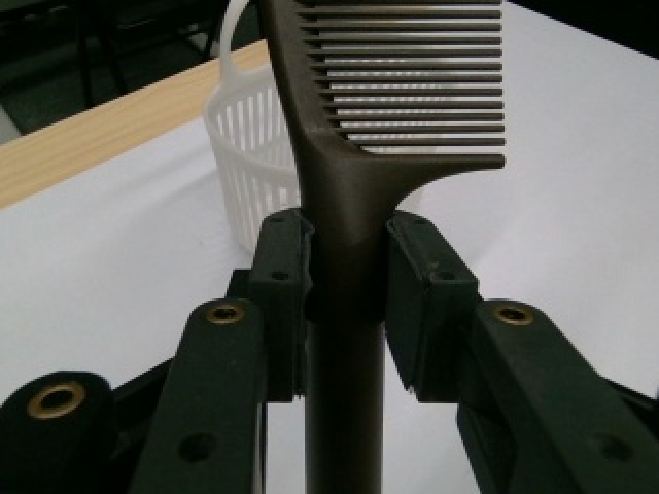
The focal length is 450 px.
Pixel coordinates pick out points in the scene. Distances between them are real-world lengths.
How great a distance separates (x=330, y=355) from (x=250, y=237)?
0.530 feet

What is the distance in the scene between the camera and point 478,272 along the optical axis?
274 mm

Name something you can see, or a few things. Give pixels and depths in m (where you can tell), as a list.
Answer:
- dark brown comb (371,124)
- white slotted basket (252,163): 0.192 m

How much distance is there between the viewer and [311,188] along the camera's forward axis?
10.1 centimetres

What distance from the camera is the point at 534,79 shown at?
428mm

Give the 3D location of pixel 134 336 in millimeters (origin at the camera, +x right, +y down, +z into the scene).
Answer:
(-102, 47, 229)

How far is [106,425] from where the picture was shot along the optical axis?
6.0 centimetres

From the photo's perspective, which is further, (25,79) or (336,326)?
(25,79)

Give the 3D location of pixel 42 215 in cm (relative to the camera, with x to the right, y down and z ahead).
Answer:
(-18.6, -2.1, 27.9)

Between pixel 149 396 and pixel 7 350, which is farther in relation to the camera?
pixel 7 350

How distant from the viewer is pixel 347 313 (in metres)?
0.101

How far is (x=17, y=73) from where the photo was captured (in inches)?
57.40

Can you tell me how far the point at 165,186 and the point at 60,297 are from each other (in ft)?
0.332

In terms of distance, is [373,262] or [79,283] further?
[79,283]

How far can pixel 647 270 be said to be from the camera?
0.287 meters

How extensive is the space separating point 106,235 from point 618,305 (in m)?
0.312

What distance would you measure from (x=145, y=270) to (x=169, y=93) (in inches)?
8.73

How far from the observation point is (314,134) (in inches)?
3.95
